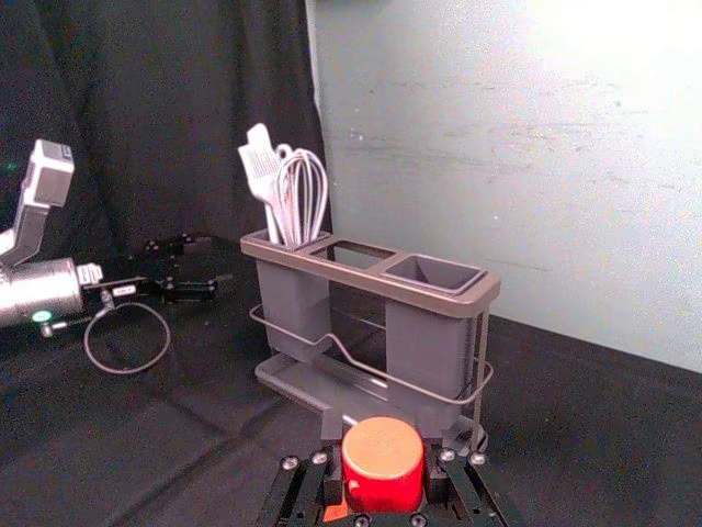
Find the real distance, not the image one, between point 545,212 and point 494,221.
Answer:
My estimate is 9.8 cm.
Can you tell how far point 580,165 is from the camera?
Answer:
Roughly 71.4 cm from the viewpoint.
Does point 629,148 fall at a range of less than 50 cm from the camera? Reply YES or NO.
Answer:
NO
I'm trying to tell which is farther from the camera, point 270,458 or point 212,178.
Answer:
My answer is point 212,178.
How far is point 494,221 from where the picture was taken?
Answer:
I'd estimate 84.2 cm.
What's the camera's distance to point 545,212?
Answer:
Looks like 77.5 cm.
